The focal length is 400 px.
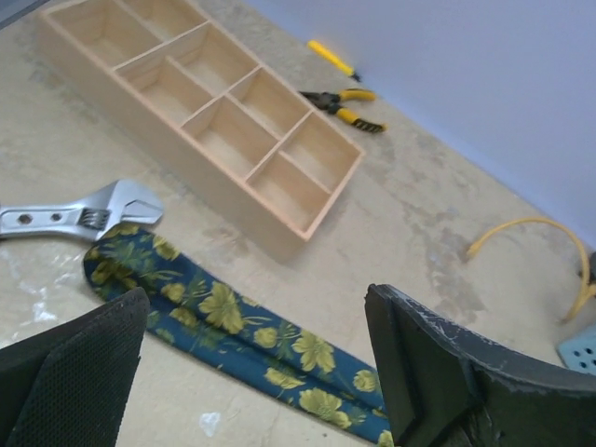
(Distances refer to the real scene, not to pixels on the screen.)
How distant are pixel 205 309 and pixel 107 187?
0.436 feet

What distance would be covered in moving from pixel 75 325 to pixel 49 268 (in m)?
0.233

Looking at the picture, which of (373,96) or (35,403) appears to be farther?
(373,96)

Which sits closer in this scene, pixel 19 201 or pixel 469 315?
pixel 19 201

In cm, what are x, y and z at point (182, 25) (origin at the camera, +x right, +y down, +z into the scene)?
(-12.8, -22.0, 44.1)

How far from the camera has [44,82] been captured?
0.366 metres

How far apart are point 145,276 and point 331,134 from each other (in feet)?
0.865

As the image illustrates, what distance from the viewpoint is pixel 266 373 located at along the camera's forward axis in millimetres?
332

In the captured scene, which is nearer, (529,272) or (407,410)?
(407,410)

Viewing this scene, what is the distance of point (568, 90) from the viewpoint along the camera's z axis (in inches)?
22.94

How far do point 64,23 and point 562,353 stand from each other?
0.693m

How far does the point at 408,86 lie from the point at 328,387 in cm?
48.4

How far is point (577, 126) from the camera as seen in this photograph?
0.616 m

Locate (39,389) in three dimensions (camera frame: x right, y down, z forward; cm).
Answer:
(-5.5, 3.6, 8.2)

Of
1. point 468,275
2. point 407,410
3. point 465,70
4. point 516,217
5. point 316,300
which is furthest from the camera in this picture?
point 516,217

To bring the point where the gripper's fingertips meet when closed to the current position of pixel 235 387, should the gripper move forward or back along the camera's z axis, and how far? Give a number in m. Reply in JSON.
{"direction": "forward", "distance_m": 0.174}

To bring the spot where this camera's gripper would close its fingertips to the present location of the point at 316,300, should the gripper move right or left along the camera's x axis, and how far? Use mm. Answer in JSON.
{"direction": "right", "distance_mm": 31}

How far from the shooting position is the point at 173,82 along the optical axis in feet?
1.354

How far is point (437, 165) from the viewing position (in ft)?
2.047

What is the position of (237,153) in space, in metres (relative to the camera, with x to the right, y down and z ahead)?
(-0.067, -0.076, 0.434)

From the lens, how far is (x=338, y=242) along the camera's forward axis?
45.0 cm

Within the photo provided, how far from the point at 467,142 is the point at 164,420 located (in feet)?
2.016

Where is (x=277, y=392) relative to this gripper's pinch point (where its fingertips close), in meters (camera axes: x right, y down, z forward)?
(-0.004, 0.114, 0.182)

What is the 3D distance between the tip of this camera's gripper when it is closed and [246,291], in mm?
226

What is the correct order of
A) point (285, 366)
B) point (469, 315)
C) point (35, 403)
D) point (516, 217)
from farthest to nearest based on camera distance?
point (516, 217)
point (469, 315)
point (285, 366)
point (35, 403)

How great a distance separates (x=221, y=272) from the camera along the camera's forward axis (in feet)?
1.193

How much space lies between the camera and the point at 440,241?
1.768 feet
